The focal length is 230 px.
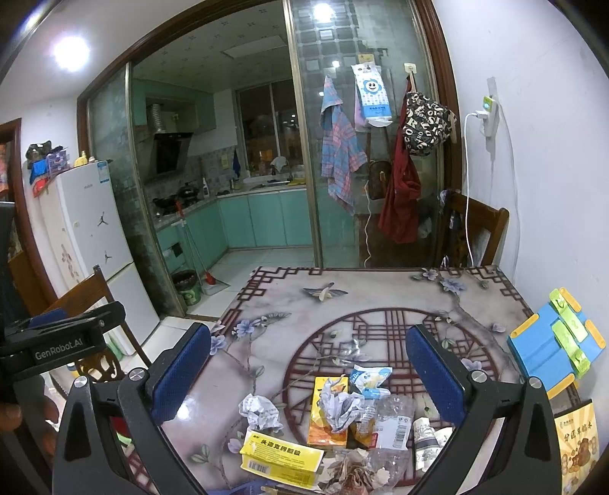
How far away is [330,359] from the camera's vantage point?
44.5 cm

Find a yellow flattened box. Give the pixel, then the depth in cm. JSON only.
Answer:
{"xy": [279, 455], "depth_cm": 22.8}

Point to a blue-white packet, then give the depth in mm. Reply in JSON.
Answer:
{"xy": [369, 377], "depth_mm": 375}

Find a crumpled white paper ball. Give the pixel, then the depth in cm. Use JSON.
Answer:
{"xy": [260, 411], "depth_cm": 29.6}

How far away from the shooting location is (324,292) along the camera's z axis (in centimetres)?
66.7

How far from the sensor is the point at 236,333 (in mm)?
541

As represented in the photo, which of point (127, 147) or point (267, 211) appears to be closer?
point (127, 147)

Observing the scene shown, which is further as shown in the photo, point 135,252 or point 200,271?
point 200,271

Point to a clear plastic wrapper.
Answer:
[391, 419]

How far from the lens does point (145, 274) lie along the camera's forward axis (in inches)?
66.67

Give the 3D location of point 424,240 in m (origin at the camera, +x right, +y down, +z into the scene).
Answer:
(0.645, -0.092, 1.152)

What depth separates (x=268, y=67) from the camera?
2.09 meters

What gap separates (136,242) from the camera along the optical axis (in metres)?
1.56

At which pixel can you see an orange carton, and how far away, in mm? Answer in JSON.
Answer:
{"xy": [323, 435], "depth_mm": 263}

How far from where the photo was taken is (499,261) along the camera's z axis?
2.056 ft

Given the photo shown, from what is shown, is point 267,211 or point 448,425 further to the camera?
point 267,211

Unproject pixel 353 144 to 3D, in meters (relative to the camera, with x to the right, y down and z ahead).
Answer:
(0.226, -0.531, 1.004)

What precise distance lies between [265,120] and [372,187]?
2485 millimetres

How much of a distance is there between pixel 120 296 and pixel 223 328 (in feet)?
4.63

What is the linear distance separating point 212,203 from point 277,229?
859 millimetres

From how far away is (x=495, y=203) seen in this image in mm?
635

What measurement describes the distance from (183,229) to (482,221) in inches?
91.34

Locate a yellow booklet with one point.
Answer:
(578, 441)
